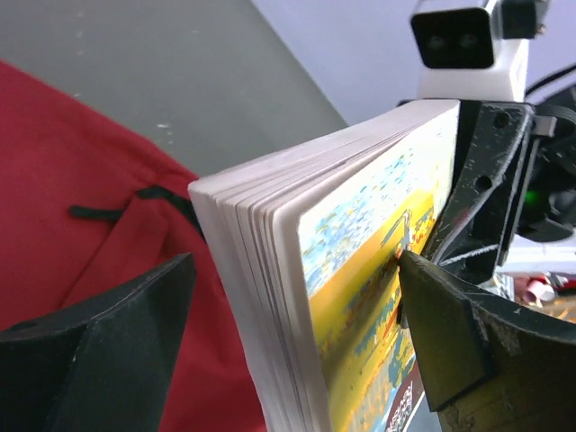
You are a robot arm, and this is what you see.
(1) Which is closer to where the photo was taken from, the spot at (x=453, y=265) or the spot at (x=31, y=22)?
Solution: spot at (x=453, y=265)
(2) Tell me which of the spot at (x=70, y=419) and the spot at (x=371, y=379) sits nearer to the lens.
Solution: spot at (x=70, y=419)
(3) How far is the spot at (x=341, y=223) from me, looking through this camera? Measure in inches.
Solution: 4.1
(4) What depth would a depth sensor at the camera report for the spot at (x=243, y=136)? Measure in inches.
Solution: 19.2
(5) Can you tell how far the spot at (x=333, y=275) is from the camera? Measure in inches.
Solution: 4.2
